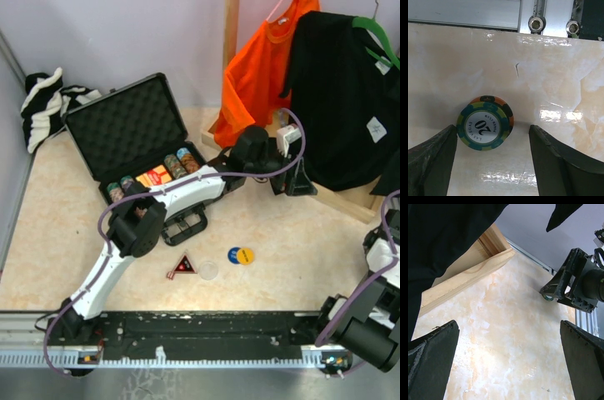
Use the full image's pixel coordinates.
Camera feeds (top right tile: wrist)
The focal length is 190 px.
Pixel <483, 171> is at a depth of 161mm.
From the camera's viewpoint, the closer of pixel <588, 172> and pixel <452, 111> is pixel <588, 172>.
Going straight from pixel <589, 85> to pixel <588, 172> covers 102mm.
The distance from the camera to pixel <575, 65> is 142mm.
